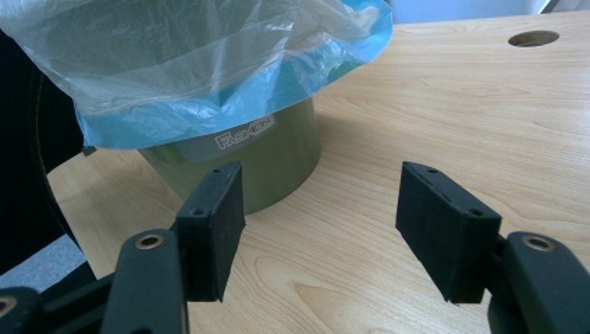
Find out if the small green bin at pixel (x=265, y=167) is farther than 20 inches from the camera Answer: No
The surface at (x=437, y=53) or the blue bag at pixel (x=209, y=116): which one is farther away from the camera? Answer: The surface at (x=437, y=53)
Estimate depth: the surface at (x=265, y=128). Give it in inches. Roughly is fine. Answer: 9 inches
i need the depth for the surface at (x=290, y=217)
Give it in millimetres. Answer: 262 millimetres
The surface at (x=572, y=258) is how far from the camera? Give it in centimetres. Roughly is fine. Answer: 6 centimetres
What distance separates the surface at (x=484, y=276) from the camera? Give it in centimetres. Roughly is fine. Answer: 7 centimetres
